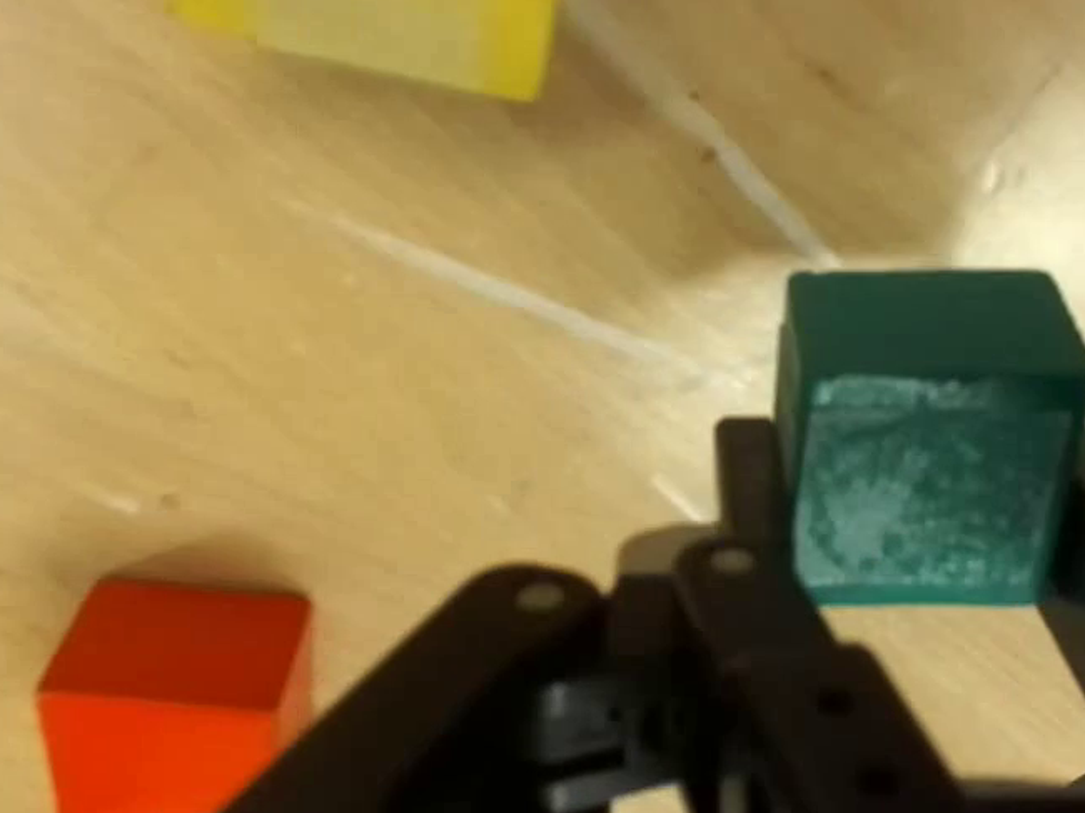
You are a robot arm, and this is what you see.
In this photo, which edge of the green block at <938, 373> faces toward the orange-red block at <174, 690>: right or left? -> left
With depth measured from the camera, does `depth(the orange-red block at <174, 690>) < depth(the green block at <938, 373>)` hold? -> no
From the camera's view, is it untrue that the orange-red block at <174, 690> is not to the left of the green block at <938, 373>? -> yes
